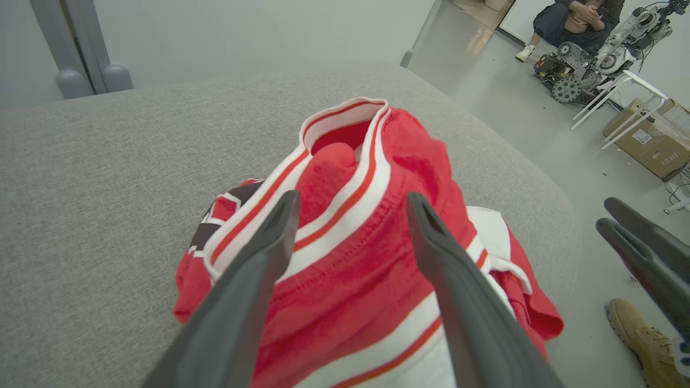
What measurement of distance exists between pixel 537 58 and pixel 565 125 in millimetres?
1352

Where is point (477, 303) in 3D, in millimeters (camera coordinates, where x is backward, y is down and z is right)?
(-61, 28, 32)

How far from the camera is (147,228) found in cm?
17.4

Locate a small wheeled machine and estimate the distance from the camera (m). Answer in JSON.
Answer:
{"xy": [588, 61], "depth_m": 2.647}

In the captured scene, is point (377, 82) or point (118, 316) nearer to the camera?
point (118, 316)

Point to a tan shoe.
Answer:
(641,337)

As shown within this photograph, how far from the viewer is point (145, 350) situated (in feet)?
0.442

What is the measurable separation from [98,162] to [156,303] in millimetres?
126

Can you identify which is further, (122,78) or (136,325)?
(122,78)

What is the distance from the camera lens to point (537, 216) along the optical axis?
36.3 cm

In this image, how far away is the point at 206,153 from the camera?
23.1 cm

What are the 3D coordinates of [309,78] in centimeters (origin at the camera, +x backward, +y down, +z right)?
(-39.3, -16.0, -5.2)

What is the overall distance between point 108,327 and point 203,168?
0.410ft

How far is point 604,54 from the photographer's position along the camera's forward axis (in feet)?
8.140

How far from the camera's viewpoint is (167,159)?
0.215 m

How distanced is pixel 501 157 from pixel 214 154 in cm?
42.9

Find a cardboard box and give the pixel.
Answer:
(649, 143)

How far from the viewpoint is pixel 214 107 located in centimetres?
28.2

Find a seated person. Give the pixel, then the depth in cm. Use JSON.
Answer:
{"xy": [574, 19], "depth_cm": 269.3}

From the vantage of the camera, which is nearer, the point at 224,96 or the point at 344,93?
the point at 224,96

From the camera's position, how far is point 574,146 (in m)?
2.077
